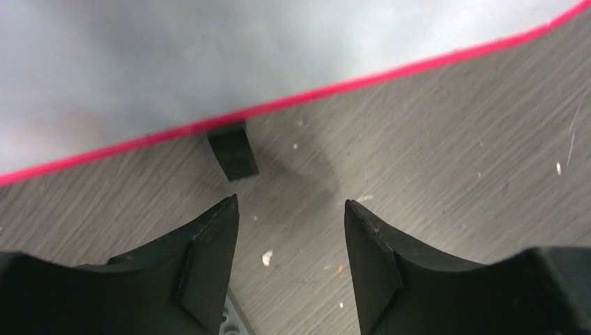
the point at column 325, row 180 camera distance ... 16.1 centimeters.
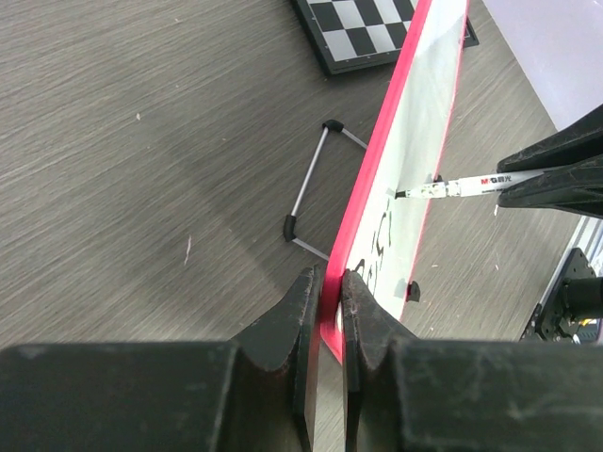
the point at column 490, row 104 camera distance ... 63.3 centimeters.
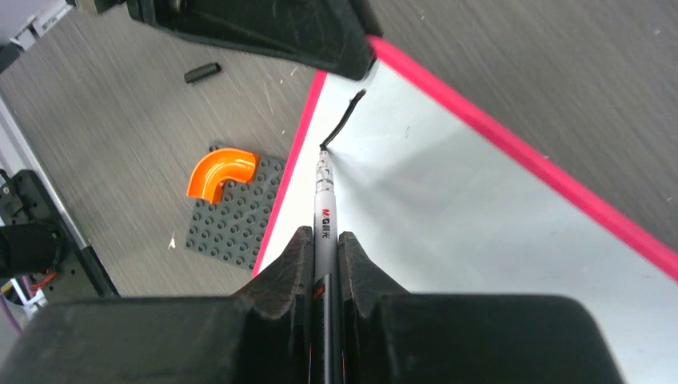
the point at column 529, row 273 camera distance ... 15.0 centimeters.
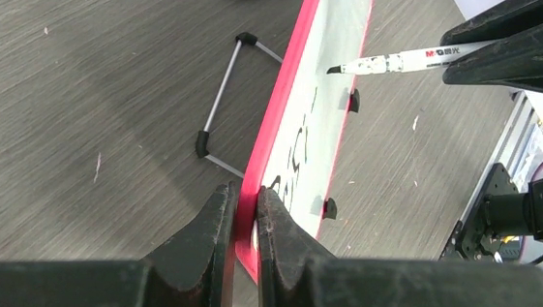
the point at column 287, row 162 camera distance ... 17.2 centimeters.
